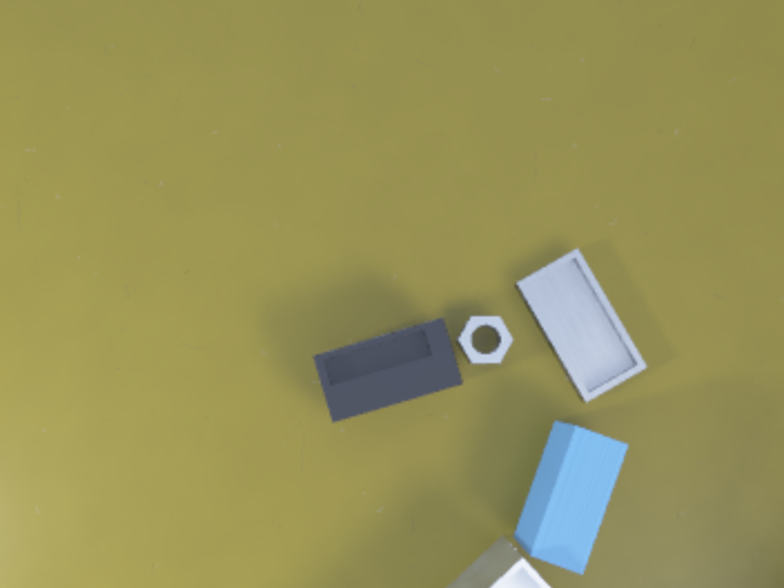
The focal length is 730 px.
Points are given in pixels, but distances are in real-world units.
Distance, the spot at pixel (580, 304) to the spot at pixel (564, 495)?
approximately 16.3 cm
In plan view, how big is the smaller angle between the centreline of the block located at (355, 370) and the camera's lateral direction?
approximately 17 degrees
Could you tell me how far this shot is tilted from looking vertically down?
approximately 7 degrees
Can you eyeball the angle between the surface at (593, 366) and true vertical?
approximately 89 degrees
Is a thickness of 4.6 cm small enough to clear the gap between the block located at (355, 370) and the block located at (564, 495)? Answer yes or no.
yes
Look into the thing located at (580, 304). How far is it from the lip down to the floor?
approximately 0.8 cm
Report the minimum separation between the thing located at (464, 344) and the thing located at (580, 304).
approximately 2.7 cm
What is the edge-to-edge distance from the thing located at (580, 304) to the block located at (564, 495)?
approximately 2.3 cm
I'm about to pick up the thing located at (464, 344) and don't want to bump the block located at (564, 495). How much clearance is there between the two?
approximately 6.9 cm
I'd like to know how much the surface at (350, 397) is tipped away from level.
approximately 0 degrees
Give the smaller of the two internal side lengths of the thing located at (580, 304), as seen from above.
approximately 4.7 cm
